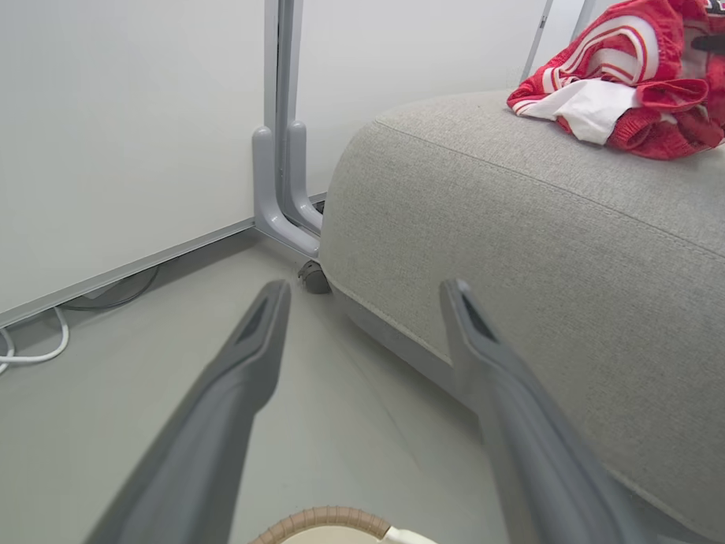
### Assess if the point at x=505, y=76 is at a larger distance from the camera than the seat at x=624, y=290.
yes

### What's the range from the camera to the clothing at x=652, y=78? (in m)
The camera is 0.328 meters from the clothing at x=652, y=78.

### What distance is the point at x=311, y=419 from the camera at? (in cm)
50.1 centimeters from the camera.

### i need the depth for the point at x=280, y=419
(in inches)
19.5 inches or so.

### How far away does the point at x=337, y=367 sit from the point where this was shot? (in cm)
I'd say 57.2 centimeters.

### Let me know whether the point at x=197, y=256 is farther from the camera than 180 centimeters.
no

